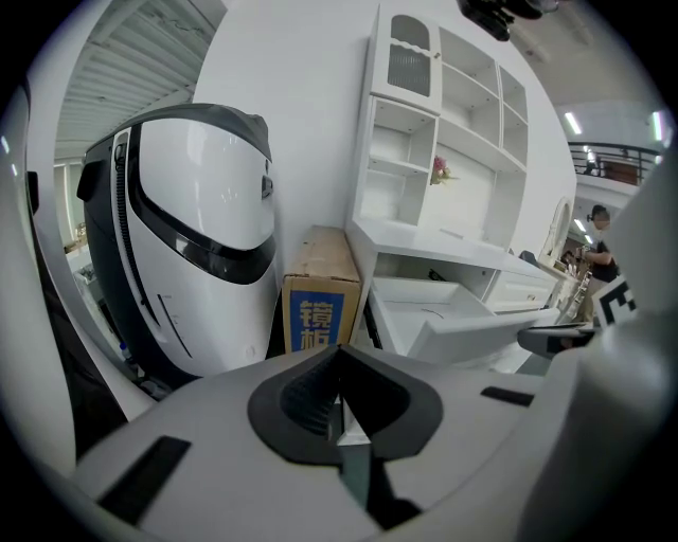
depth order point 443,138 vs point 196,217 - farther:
point 443,138
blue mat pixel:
no blue mat in this image
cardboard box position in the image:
317,308
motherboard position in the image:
no motherboard in this image
